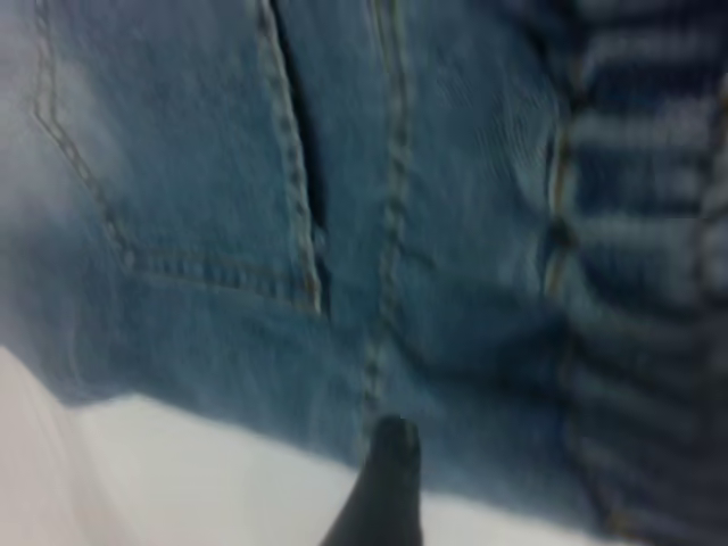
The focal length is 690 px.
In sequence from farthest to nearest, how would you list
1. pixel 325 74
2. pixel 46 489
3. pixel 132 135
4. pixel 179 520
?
pixel 46 489
pixel 179 520
pixel 132 135
pixel 325 74

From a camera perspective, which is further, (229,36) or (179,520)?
(179,520)

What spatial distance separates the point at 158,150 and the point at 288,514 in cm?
16.6

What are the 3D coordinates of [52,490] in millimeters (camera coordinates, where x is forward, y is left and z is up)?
(536, 234, -162)

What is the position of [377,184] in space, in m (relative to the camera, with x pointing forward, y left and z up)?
(0.183, -0.005, 0.025)

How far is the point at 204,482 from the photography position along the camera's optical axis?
35.0 cm

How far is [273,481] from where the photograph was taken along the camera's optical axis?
303 millimetres

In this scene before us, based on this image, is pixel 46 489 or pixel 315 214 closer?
pixel 315 214

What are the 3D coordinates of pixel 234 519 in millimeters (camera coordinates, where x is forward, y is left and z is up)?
(344, 61, -118)

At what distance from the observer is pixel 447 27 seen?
0.498 ft

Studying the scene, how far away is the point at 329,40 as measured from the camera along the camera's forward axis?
6.83 inches

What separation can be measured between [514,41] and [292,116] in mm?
70

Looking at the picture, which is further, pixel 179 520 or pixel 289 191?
pixel 179 520

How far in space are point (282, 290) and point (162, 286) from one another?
7.1cm

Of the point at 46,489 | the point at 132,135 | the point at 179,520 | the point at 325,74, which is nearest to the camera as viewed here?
the point at 325,74

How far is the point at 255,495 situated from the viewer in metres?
0.319

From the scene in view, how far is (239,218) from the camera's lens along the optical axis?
22.7 centimetres

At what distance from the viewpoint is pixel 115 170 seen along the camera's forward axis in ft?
0.869

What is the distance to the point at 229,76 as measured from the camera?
203 mm

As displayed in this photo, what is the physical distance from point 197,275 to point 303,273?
58 millimetres

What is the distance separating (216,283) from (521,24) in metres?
0.147

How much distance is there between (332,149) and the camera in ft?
0.618

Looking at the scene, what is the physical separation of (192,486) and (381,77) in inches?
10.41
